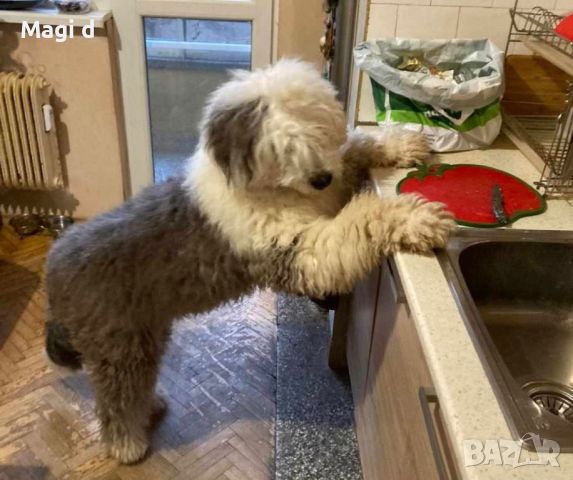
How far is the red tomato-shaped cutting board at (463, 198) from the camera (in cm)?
141.1
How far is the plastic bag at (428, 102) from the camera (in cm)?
157.8
